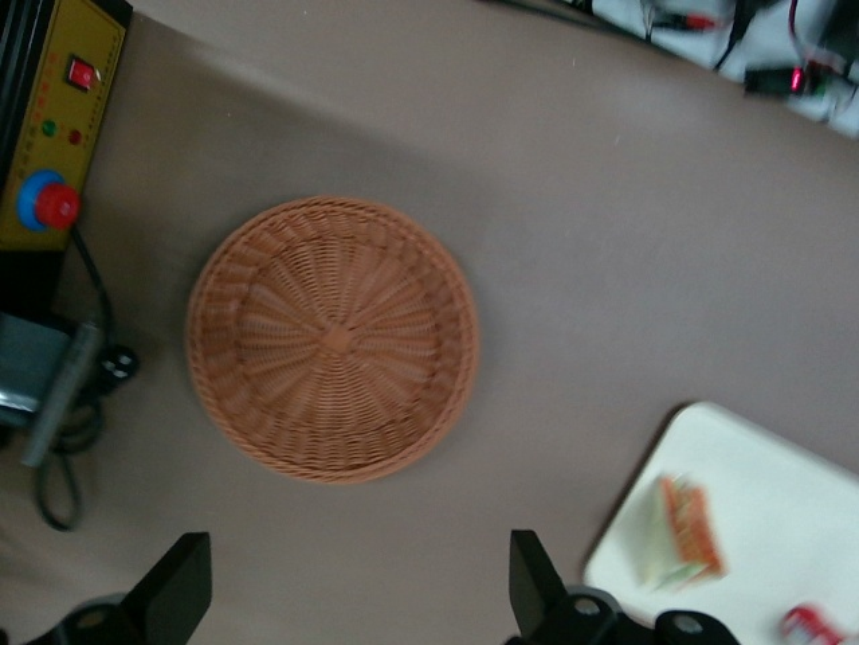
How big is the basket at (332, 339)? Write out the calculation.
Real size ≈ 29.3 cm
Edge pixels: (186, 331), (477, 348)
Apparent size = √((477 - 186)² + (348 - 331)²) = 291 px
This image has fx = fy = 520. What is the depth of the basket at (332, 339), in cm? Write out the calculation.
Depth = focal length · real size / apparent size = 520 · 29.3 / 291 = 52.4 cm
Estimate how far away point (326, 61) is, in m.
0.538
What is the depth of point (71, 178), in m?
0.506
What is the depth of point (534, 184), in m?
0.564
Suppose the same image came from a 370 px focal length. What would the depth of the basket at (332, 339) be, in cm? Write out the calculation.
Depth = focal length · real size / apparent size = 370 · 29.3 / 291 = 37.3 cm
